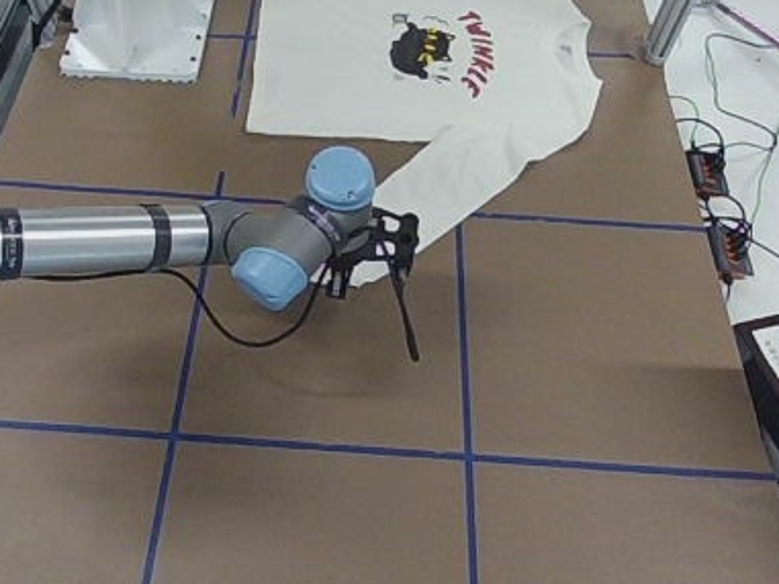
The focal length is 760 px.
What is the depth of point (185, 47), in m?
1.45
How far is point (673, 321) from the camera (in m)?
1.13
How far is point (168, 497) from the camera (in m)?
0.98
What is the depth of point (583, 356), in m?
1.10
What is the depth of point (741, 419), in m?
1.04
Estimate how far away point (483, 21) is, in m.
1.52
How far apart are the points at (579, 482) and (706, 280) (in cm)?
40.3
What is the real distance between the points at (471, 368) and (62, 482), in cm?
57.8
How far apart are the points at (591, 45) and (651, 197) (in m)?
0.38
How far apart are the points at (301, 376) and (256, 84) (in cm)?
58.8
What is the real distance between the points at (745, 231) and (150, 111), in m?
1.06
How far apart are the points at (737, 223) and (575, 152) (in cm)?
30.2
